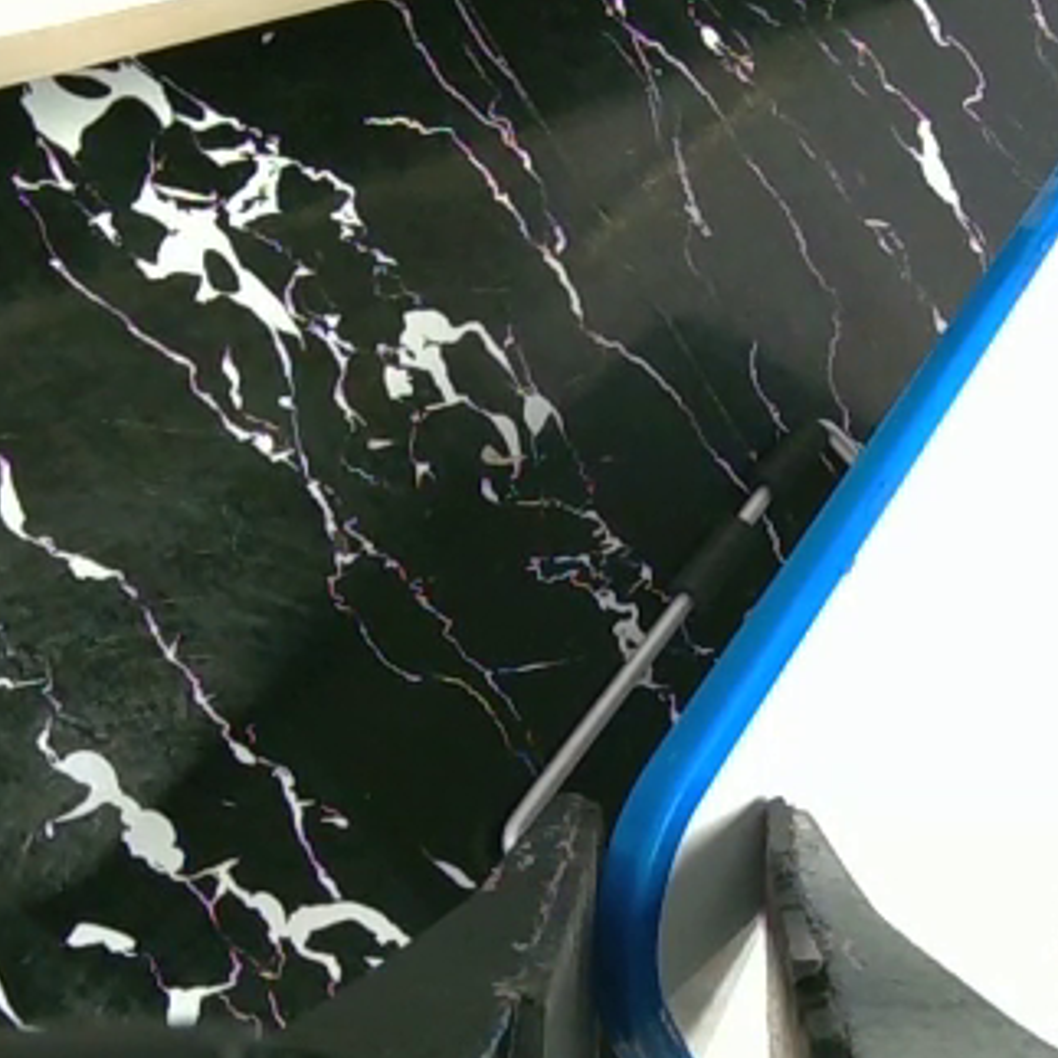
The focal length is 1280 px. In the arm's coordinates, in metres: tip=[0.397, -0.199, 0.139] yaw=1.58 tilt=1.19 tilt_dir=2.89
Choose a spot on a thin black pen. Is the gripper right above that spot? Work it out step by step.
Thin black pen: pixel (718, 571)
Spot straight below the gripper: (689, 835)
Gap right in the image ~ 0.090 m
Gap up in the image ~ 0.084 m
Image right, in the arm's axes = (cos(yaw), sin(yaw)) = (cos(1.58), sin(1.58)) = (-0.009, 1.000)
Image up, in the arm's axes = (-sin(yaw), cos(yaw)) = (-1.000, -0.009)
Move = gap right * image right + gap up * image up = 0.090 * (-0.009, 1.000) + 0.084 * (-1.000, -0.009) = (-0.085, 0.089) m
New position = tip + move = (0.397, -0.199) + (-0.085, 0.089) = (0.312, -0.110) m
Distance to move = sqrt((-0.085)**2 + 0.089**2) = 0.123 m
Lined up (within 0.02 m)? 0.123 >= 0.02, so no
